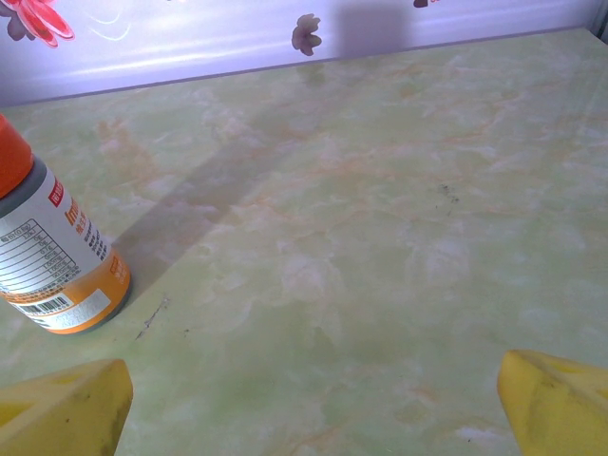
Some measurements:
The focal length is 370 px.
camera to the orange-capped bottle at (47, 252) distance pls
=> Approx. 162mm
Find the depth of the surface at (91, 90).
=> Approx. 443mm
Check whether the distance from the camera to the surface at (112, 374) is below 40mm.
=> No
